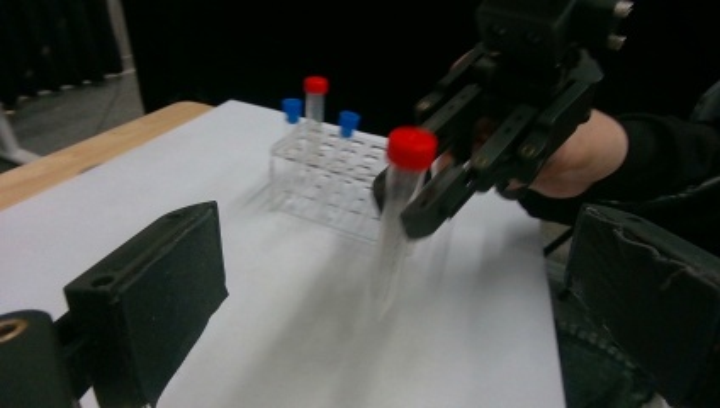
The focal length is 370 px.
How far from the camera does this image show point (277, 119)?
58.8cm

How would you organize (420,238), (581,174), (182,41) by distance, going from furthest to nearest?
(182,41) > (581,174) > (420,238)

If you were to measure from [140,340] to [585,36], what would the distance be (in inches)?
8.55

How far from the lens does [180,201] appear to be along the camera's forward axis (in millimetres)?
384

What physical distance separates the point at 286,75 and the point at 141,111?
3.931 feet

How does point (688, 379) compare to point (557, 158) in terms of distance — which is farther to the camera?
point (557, 158)

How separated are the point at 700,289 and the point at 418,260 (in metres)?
0.300

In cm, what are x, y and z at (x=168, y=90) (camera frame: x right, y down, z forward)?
(-73.8, -44.0, 142.4)

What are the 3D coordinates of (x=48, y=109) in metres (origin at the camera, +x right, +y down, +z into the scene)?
(-1.550, -0.471, 1.823)

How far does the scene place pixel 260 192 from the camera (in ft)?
1.367

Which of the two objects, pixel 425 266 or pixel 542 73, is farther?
pixel 425 266

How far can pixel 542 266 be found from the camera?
1.231 feet

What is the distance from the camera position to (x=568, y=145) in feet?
0.699

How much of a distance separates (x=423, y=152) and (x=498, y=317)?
213 millimetres

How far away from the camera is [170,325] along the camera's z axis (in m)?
0.071

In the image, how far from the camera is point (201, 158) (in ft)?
1.508

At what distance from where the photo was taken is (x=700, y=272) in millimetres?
60
